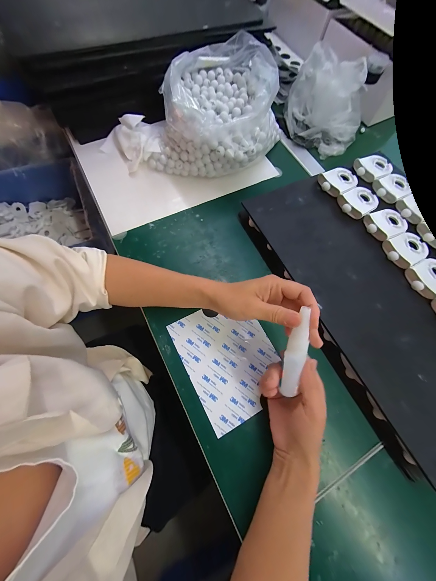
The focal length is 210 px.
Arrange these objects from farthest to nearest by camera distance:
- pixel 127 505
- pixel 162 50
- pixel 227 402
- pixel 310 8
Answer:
pixel 310 8
pixel 162 50
pixel 227 402
pixel 127 505

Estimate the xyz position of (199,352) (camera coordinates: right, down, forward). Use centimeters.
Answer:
(-2.8, 9.6, 32.3)

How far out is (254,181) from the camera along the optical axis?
45.9 cm

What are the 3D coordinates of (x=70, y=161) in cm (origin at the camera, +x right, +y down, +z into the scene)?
(-55.9, -49.0, 78.9)

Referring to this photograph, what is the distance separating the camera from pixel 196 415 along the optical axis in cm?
29.3

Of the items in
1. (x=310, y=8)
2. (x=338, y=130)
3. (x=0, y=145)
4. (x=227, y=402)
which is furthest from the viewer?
(x=0, y=145)

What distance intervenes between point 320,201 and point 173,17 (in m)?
0.56

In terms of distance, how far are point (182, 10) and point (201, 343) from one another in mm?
772

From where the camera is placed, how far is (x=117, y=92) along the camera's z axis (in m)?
0.41

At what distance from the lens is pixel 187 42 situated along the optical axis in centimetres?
42.2

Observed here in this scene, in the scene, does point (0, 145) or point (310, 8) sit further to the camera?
point (0, 145)

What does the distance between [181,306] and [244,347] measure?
0.12m

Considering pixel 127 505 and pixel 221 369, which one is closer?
pixel 127 505

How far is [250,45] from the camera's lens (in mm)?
378

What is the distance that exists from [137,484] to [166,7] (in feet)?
2.96

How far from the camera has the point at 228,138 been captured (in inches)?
14.06

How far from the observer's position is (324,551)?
10.11 inches

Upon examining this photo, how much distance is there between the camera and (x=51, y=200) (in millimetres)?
871

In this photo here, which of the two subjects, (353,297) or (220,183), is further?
(220,183)

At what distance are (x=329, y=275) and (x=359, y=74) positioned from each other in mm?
427

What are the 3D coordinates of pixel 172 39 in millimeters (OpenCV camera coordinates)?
(-90, -497, 412)

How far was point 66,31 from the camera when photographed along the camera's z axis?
1.231ft

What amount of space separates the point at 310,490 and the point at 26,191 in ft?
3.85
